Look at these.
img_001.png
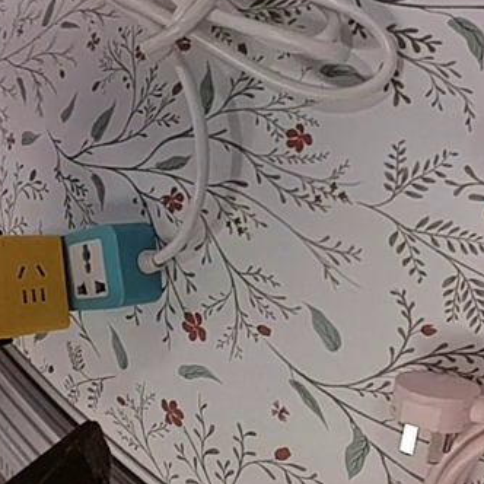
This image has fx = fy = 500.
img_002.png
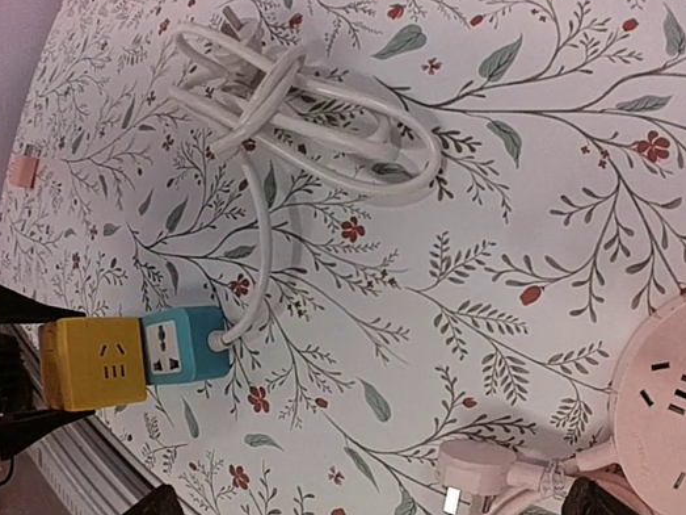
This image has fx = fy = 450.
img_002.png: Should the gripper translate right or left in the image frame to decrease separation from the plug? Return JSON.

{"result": "right"}

